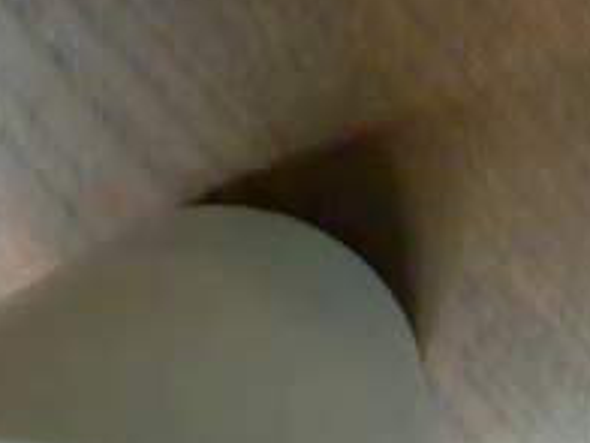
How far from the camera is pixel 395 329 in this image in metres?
0.140

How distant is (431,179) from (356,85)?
0.017 metres

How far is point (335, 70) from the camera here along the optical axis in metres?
0.139

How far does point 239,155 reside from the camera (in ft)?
0.487

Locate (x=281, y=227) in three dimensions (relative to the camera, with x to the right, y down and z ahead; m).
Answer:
(-0.001, 0.001, 0.143)

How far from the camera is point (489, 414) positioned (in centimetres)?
15.3

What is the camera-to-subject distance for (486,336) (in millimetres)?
147

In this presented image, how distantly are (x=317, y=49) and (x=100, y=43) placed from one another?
3.2 cm

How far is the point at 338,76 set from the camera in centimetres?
13.9

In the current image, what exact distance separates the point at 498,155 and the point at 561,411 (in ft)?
0.141

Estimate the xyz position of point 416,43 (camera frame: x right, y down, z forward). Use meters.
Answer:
(0.017, -0.024, 0.134)

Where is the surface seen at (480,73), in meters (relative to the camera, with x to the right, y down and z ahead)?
(0.025, -0.020, 0.133)

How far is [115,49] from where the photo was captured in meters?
0.148

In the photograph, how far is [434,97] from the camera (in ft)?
0.446

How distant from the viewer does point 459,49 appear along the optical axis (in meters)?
0.132
